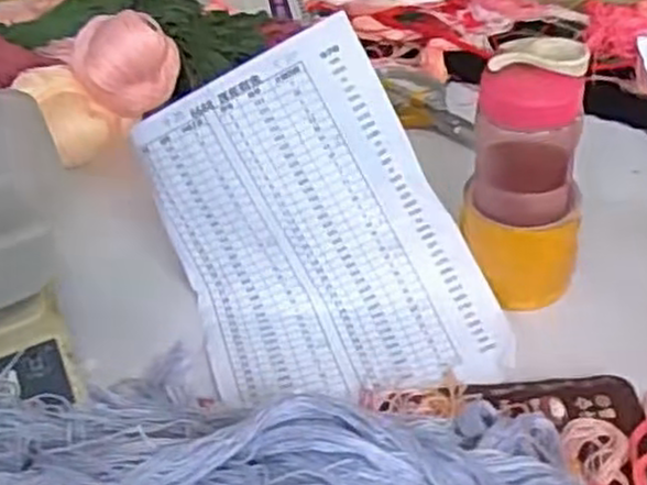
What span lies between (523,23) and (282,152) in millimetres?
397

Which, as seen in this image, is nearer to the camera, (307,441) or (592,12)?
(307,441)

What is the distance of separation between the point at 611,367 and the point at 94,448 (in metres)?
0.33

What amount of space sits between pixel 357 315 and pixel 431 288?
0.189 feet

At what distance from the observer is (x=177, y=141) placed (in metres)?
0.58

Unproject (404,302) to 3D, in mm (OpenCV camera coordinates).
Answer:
(59, 44, 598)

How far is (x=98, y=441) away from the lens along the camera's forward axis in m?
0.48

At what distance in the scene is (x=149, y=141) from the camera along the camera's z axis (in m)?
0.59

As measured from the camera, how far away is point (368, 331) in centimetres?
58.9

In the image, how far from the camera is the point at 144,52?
0.70 metres

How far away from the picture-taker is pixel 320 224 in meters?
0.59

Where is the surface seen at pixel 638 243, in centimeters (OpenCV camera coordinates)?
(25.0, 0.0, 65.2)

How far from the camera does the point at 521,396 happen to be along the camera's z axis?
52.4 cm

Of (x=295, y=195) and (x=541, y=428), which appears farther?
(x=295, y=195)

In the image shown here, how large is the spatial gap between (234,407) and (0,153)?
27.0 centimetres

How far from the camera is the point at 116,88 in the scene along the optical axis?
704 mm

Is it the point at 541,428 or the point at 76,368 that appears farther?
the point at 76,368

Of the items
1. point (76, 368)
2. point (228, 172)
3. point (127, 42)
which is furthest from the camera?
point (127, 42)

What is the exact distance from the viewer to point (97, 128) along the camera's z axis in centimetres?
71.8

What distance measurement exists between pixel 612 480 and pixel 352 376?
0.17 metres

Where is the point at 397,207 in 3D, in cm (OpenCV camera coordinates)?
(5.3, -2.6, 58.2)

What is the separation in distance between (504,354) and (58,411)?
0.955 feet

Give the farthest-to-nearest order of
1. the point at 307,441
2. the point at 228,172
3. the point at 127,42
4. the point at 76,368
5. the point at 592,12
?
the point at 592,12 → the point at 127,42 → the point at 228,172 → the point at 76,368 → the point at 307,441
